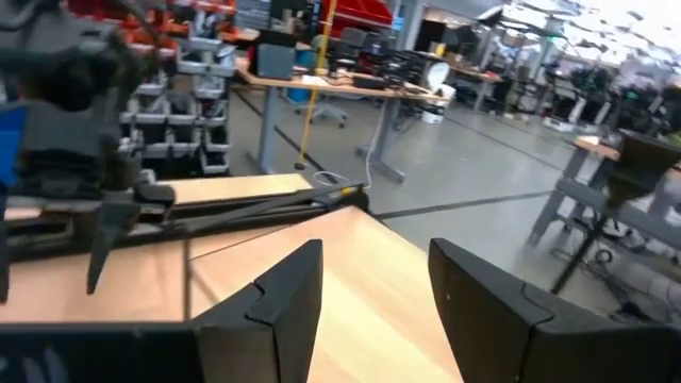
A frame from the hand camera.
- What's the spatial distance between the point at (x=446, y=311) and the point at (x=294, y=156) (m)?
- about 2.942 metres
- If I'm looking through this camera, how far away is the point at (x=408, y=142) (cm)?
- about 404.1 centimetres
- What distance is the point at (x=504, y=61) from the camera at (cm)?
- about 551.3 centimetres
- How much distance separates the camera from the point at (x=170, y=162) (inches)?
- about 79.6 inches
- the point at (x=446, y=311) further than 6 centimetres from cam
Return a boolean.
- true
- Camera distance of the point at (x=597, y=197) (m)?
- about 2.154 metres
